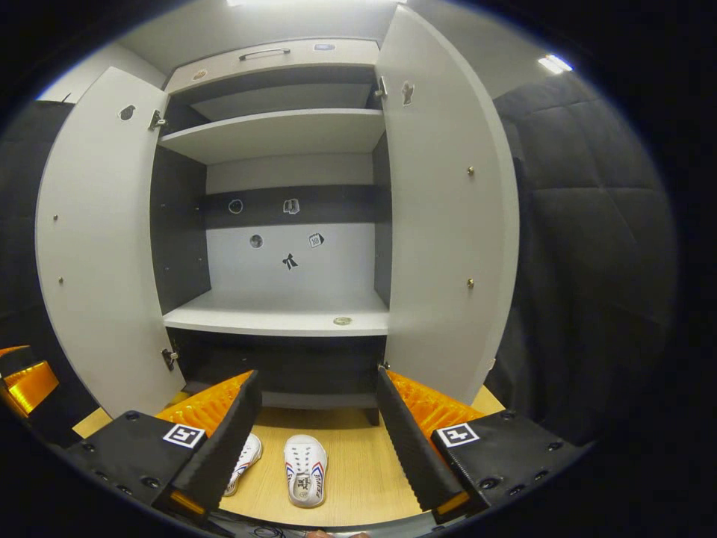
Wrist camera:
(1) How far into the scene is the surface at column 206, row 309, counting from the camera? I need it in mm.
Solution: 454 millimetres
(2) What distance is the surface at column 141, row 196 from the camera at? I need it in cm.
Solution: 29.0 centimetres
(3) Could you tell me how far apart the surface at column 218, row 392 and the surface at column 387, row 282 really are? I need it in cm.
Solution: 45.4 centimetres
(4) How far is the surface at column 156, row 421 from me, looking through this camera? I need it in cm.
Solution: 4.9 centimetres
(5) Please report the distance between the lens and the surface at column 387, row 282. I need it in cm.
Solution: 52.5 centimetres
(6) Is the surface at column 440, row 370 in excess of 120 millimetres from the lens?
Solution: yes
